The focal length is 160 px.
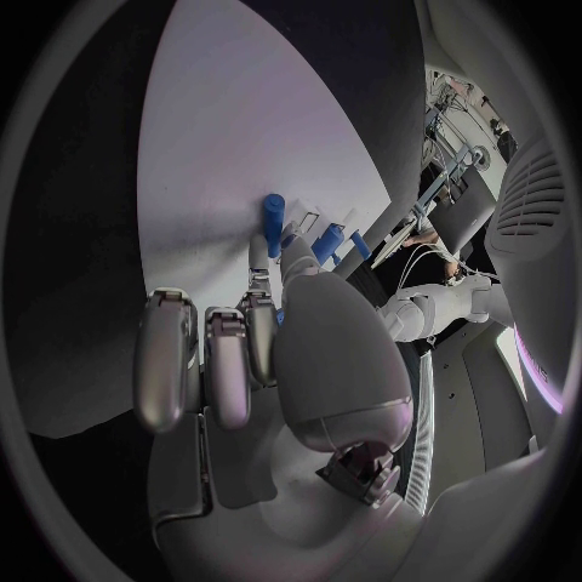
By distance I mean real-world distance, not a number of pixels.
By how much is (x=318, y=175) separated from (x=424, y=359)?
3.062 m

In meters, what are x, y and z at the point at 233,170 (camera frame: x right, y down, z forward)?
(-0.029, -0.052, 0.078)

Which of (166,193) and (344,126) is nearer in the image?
(166,193)

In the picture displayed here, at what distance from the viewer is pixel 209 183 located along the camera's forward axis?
0.074 m

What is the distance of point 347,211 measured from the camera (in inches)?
8.03

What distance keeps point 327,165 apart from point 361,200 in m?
0.118

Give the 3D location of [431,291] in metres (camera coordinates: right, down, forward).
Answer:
(0.362, 0.003, 0.315)

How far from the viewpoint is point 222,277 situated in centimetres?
14.3

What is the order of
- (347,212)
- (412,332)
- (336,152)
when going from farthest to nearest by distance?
(412,332)
(347,212)
(336,152)

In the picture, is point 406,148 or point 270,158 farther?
point 406,148

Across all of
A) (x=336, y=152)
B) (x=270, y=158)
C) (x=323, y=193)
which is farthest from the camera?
(x=323, y=193)

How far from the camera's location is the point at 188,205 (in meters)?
0.075

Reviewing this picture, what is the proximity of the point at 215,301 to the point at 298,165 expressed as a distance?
0.132m

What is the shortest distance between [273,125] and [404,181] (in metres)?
0.334

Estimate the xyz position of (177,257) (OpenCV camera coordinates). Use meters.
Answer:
(-0.071, -0.017, 0.093)

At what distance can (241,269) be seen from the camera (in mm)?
155

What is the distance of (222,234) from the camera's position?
107 millimetres

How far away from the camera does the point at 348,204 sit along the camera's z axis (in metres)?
0.191

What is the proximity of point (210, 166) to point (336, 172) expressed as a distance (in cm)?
11.2

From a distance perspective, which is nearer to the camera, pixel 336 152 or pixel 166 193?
pixel 166 193

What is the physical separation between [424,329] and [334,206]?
0.363 metres

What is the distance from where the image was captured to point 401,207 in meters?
0.408

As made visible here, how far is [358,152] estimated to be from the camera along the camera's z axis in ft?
0.410
